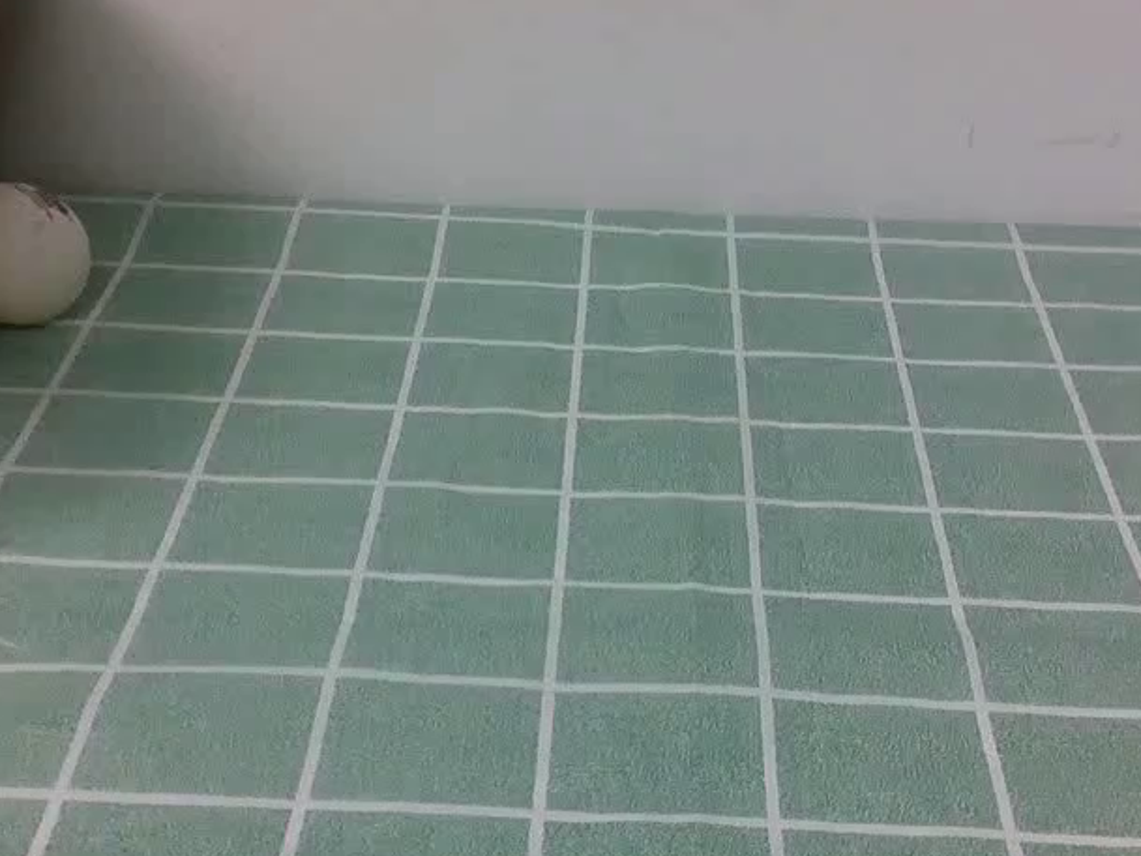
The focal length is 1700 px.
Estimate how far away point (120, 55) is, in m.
0.551
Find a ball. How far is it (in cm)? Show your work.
Position in the image: (14, 235)
Endpoints: (15, 184), (15, 324)
Size in the image = 324 - 184 = 140 px
Physical size ≈ 3.9 cm
Depth = focal length * physical size / size in the image = 1700 * 3.9 / 140 = 47.4 cm
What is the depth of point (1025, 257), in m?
0.563
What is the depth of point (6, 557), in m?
0.405
